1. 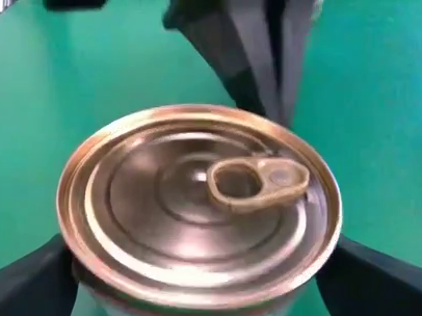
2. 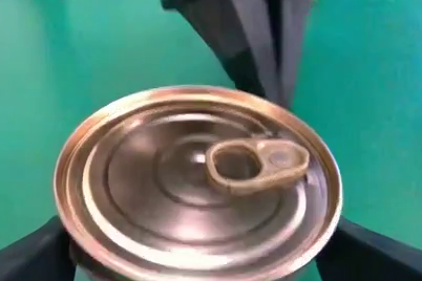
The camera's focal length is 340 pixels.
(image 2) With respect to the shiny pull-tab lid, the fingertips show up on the left side of the frame.
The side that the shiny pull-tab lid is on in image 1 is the right.
